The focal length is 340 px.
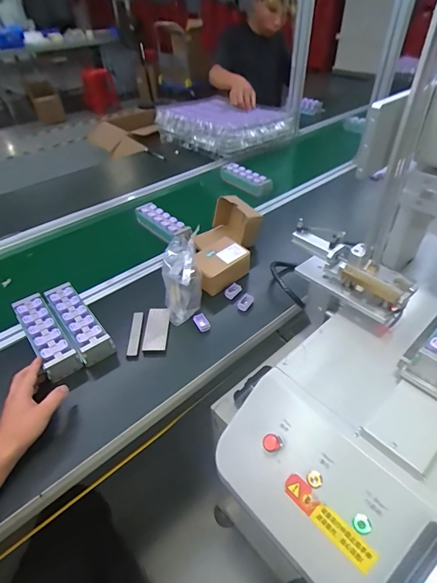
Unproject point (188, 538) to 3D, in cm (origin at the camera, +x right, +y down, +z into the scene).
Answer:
(-8.8, 73.3, 101.6)

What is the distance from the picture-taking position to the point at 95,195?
129.2 centimetres

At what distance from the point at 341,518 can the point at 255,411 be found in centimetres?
17.1

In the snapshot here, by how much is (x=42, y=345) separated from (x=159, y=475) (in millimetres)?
705

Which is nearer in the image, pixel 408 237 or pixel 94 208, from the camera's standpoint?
pixel 408 237

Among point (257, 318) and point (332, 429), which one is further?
point (257, 318)

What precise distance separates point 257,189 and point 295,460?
0.826m

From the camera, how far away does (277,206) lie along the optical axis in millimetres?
1031

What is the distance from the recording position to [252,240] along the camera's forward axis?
865 mm

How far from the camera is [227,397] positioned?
664 mm

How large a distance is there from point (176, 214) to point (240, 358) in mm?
582

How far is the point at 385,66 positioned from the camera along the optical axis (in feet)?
3.507

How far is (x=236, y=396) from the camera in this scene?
2.177 feet

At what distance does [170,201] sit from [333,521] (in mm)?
946

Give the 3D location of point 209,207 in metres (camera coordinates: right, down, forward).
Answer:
(-0.028, -0.273, 1.111)

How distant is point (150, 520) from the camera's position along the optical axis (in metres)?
1.042

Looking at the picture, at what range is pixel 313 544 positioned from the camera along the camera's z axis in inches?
17.38

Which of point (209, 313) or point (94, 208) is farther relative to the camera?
point (94, 208)

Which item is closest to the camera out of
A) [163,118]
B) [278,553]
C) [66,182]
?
[278,553]

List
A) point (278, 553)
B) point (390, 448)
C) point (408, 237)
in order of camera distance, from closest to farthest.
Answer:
point (390, 448), point (408, 237), point (278, 553)

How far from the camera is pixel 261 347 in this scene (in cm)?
76.0

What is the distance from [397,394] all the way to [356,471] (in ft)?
0.425

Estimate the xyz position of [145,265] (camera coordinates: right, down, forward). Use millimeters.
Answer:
(-172, -61, 804)
